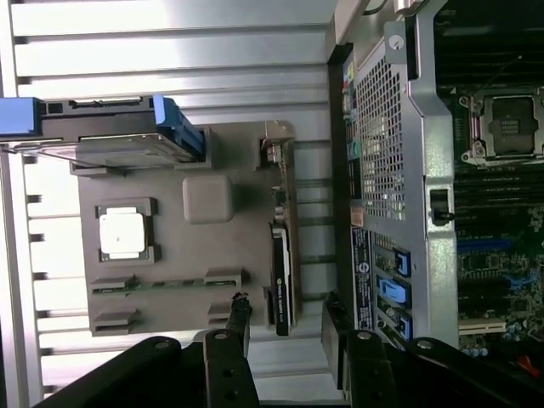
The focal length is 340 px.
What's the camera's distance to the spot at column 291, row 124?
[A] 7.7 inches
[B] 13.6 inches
[B] 13.6 inches
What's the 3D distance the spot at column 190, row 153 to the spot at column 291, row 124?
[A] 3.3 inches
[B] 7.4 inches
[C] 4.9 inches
[C] 4.9 inches
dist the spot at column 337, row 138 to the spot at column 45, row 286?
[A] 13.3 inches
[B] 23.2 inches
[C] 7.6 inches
[A] 13.3 inches
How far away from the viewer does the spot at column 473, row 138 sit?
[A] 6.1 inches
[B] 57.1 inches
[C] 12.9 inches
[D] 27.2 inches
[C] 12.9 inches
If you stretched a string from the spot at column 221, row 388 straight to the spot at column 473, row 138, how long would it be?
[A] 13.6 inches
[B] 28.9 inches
[A] 13.6 inches
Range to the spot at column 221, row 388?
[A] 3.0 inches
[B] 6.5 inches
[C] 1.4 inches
[A] 3.0 inches
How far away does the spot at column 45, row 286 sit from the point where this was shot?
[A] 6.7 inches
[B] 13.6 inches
[B] 13.6 inches
